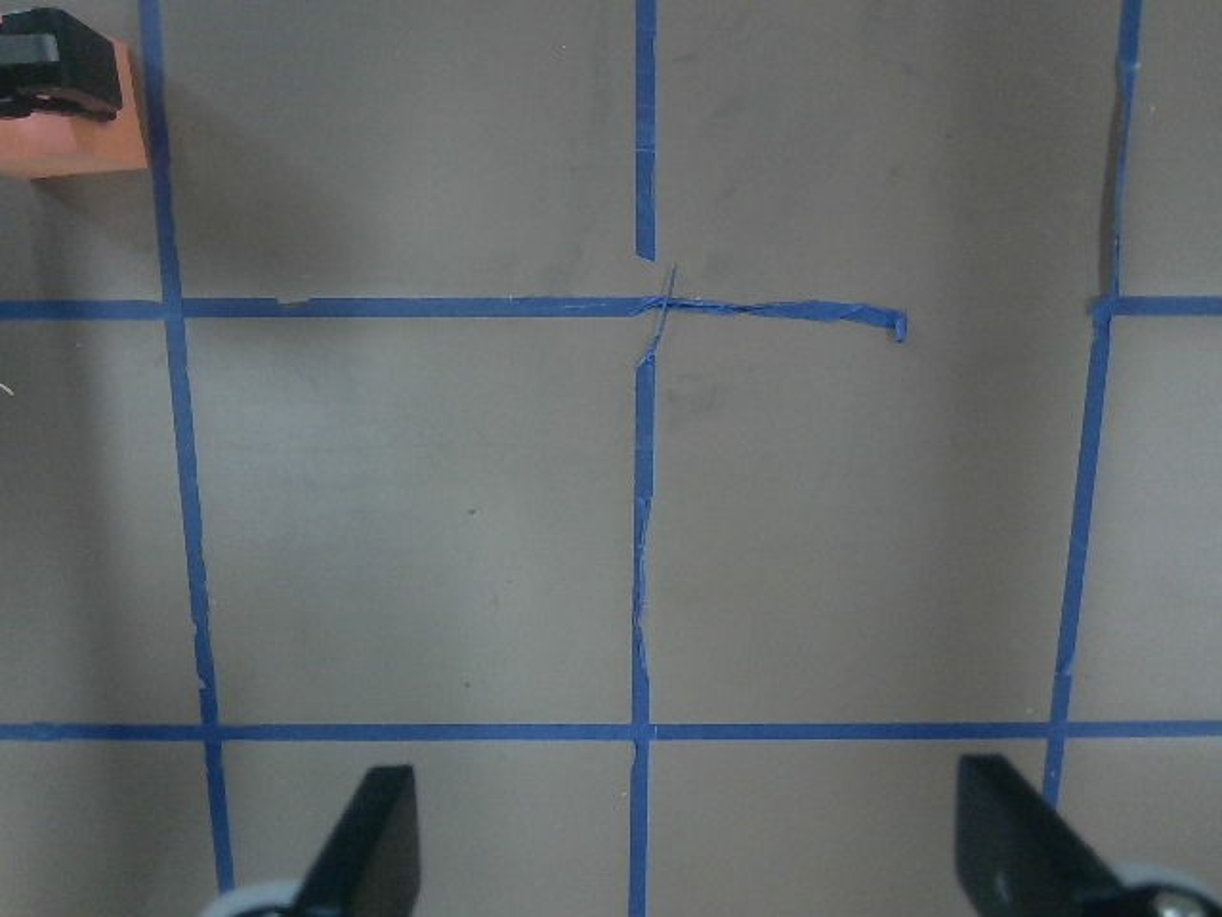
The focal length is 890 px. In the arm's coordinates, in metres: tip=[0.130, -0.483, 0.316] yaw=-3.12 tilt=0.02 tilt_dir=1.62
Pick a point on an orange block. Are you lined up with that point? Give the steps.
Orange block: at (44, 144)
Where the gripper would land: (638, 487)
Offset right in the picture ≈ -0.258 m
Offset up in the picture ≈ 0.170 m
Picture right, in the arm's axes = (cos(yaw), sin(yaw)) = (cos(-3.12), sin(-3.12)) = (-1.000, -0.022)
Picture up, in the arm's axes = (-sin(yaw), cos(yaw)) = (0.022, -1.000)
Move = offset right · picture right + offset up · picture up = -0.258 · (-1.000, -0.022) + 0.170 · (0.022, -1.000) = (0.262, -0.164) m
Target = tip + move = (0.130, -0.483) + (0.262, -0.164) = (0.392, -0.647) m
Distance to move = √(0.262² + (-0.164)²) = 0.309 m
Lined up (within 0.02 m)? 0.309 ≥ 0.02, so no
